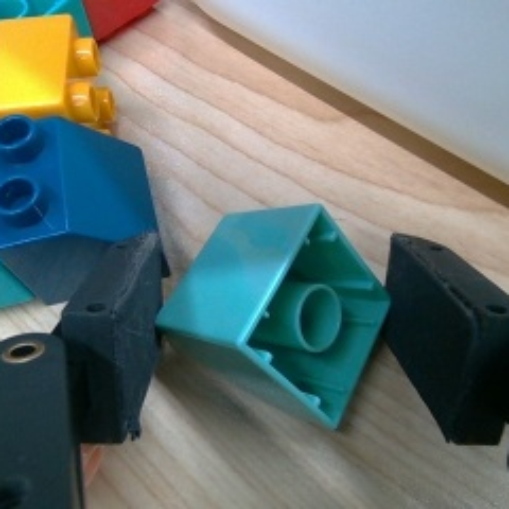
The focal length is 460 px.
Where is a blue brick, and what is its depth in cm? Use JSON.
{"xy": [68, 191], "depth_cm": 9.3}
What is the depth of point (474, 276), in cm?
7.5
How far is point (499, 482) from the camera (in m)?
0.091
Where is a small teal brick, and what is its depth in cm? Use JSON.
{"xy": [244, 287], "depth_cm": 7.8}
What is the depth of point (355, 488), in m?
0.092
